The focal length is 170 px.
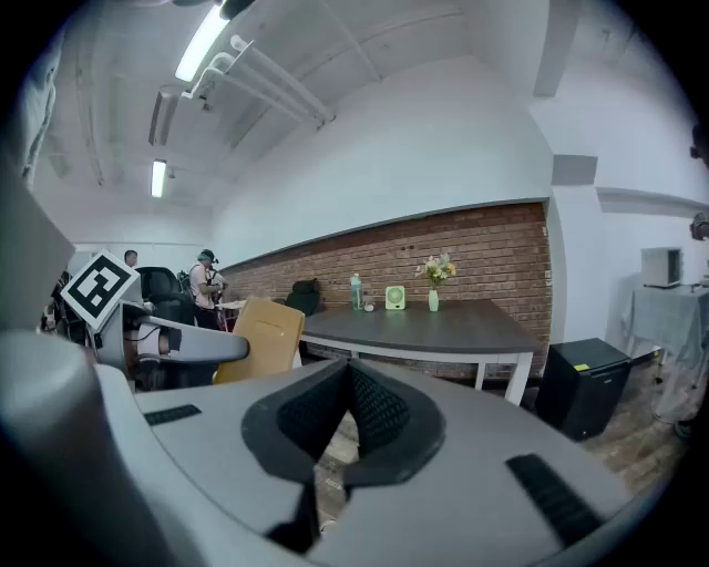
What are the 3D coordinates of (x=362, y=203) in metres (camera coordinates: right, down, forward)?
(0.076, -0.657, 1.346)

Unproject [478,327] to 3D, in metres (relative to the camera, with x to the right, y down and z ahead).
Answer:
(0.520, 0.197, 0.594)

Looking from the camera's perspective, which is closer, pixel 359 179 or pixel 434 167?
pixel 434 167

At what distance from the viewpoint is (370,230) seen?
146.8 centimetres

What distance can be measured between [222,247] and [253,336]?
4109mm

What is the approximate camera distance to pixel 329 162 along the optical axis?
149.4 cm

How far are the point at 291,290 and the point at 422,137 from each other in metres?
2.116

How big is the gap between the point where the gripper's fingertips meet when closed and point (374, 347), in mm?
566

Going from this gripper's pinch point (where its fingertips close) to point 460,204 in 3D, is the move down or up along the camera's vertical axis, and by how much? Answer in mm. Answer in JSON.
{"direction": "up", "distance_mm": 571}

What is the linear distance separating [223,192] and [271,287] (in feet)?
9.300

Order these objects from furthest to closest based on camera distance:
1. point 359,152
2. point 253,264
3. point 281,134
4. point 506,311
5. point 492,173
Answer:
point 253,264, point 281,134, point 359,152, point 506,311, point 492,173

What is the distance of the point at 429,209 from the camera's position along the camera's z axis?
108.3 centimetres

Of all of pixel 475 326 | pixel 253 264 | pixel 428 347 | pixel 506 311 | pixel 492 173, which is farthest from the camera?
pixel 253 264

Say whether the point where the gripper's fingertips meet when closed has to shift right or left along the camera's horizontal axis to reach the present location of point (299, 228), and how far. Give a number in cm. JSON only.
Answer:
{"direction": "left", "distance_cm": 58.9}

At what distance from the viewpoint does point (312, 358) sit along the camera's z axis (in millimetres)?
1981

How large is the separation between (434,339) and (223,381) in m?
0.625

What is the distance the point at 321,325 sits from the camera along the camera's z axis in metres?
0.910

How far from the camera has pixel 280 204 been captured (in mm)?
1909

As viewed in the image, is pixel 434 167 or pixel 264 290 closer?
pixel 434 167

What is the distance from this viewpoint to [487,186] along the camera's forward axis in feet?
2.808

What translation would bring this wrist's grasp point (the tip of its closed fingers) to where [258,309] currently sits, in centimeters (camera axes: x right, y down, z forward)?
(-10.7, -1.8, 7.8)

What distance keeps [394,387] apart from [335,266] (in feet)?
5.407

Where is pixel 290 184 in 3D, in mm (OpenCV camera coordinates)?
(-765, -1167, 1800)

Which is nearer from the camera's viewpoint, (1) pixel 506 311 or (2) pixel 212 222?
(1) pixel 506 311

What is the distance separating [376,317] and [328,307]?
0.892 metres

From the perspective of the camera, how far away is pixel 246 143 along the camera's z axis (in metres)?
1.867

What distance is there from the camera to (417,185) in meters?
1.110
